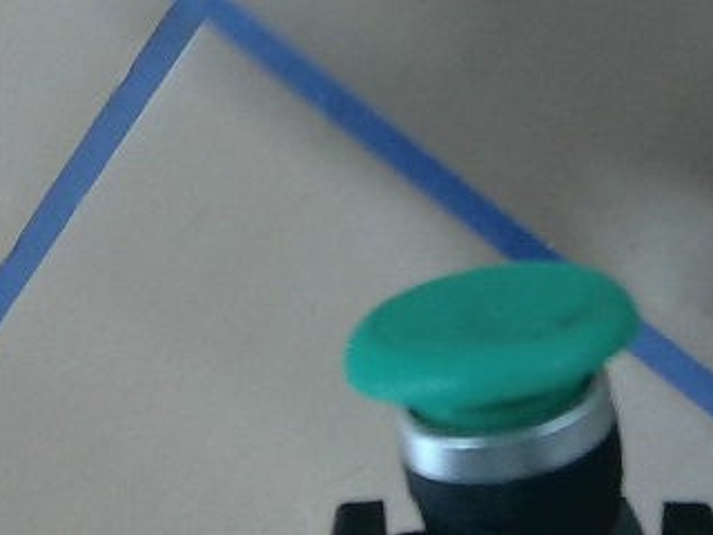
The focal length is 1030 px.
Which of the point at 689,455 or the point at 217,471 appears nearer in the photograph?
the point at 689,455

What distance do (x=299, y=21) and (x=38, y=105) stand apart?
0.08 m

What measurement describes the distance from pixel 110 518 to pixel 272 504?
5.2cm

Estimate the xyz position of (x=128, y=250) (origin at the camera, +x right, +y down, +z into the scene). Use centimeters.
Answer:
(-6.6, -0.5, 31.1)

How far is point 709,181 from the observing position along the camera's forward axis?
269 mm

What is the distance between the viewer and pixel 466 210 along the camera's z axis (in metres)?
0.29

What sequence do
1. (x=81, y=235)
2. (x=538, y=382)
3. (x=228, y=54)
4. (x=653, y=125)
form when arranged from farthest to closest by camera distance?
(x=81, y=235) > (x=228, y=54) > (x=653, y=125) > (x=538, y=382)

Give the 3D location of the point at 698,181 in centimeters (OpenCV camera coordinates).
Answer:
(9.2, -2.3, 27.0)

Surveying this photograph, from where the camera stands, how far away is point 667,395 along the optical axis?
11.19 inches

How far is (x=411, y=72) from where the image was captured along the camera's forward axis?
28.1 centimetres

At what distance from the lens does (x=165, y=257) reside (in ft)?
1.01

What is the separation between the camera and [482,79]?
0.28m

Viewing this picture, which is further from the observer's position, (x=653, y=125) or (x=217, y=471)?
(x=217, y=471)

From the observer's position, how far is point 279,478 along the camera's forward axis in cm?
31.6

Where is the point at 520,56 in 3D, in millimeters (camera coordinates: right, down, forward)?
(44, -57, 273)

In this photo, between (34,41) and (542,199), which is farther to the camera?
(34,41)

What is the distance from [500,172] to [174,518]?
14.5cm

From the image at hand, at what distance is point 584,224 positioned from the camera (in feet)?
0.92

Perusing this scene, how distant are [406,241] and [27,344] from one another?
0.12 metres

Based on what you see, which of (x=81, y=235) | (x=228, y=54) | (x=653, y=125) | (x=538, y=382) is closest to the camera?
(x=538, y=382)

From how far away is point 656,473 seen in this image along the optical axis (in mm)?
290

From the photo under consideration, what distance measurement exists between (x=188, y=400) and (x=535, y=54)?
14.4 cm

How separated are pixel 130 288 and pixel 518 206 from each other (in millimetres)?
117
